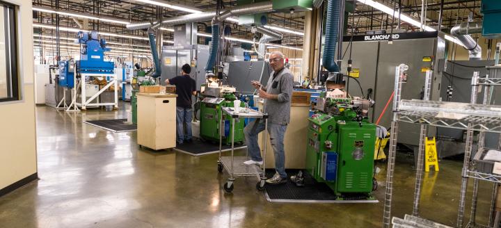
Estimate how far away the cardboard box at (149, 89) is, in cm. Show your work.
Edge pixels: (139, 89), (161, 89)
Physical span ≈ 37.1 cm
Span in the image = 161 - 139 = 22 px
Focal length ≈ 330 px
Depth = focal length × physical span / span in the image = 330 × 37.1 / 22 = 556.5 cm
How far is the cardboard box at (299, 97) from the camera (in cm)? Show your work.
Edge pixels: (291, 97), (310, 98)
Physical span ≈ 24.5 cm
Span in the image = √((310 - 291)² + (98 - 97)²) = 19 px
Depth = focal length × physical span / span in the image = 330 × 24.5 / 19 = 425.5 cm
